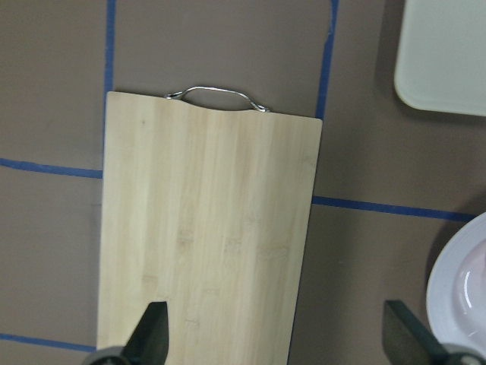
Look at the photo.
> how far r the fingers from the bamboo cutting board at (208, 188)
26.4 centimetres.
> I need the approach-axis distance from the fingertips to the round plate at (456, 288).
24.8 centimetres.
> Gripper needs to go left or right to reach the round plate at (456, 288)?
Right.
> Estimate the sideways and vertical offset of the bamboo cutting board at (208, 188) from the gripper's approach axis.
Left: 5.7 centimetres, then up: 2.4 centimetres.
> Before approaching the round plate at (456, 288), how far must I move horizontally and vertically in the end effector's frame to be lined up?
Right: 23.6 centimetres, then down: 9.5 centimetres.
